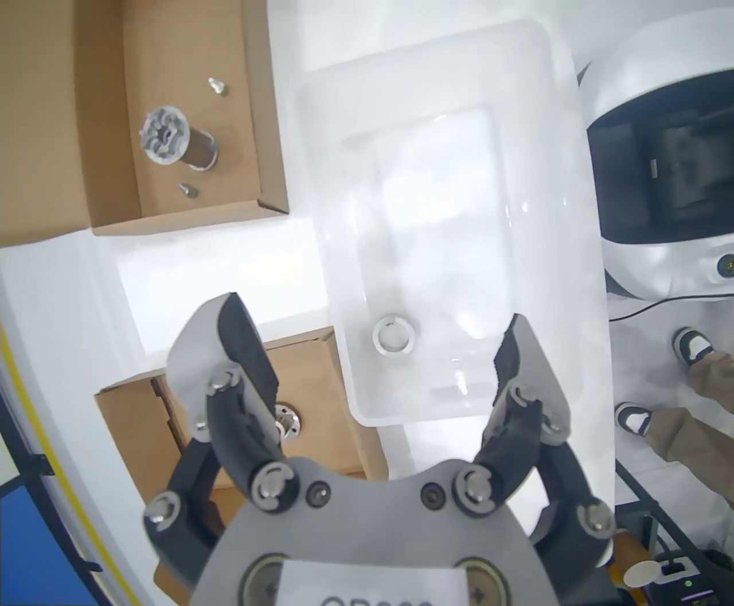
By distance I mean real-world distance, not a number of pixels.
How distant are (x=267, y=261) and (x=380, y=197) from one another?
153mm

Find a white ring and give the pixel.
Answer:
(392,334)

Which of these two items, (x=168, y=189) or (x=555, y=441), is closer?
(x=555, y=441)

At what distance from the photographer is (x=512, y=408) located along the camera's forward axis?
8.0 cm

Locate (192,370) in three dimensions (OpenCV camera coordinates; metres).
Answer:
(-0.056, 0.022, 0.088)

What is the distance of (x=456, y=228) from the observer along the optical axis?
0.984 ft

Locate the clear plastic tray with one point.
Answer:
(435, 171)

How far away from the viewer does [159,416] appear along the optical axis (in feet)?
1.240

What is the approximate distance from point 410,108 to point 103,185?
35.6 cm

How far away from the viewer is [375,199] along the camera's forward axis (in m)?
0.305

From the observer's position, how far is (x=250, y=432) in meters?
0.076

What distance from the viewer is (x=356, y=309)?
0.325 meters

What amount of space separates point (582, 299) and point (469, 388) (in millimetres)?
158

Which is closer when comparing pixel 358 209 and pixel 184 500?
pixel 184 500

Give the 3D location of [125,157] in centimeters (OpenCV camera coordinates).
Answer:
(-29.8, -18.4, 32.3)

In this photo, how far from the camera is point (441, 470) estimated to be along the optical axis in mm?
64

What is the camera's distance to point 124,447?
33.4cm

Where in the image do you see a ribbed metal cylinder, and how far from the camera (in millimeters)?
(171, 138), 265 millimeters

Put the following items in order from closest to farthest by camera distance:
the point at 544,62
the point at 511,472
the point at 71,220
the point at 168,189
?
1. the point at 511,472
2. the point at 544,62
3. the point at 71,220
4. the point at 168,189

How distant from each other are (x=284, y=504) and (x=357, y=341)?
26.1 centimetres
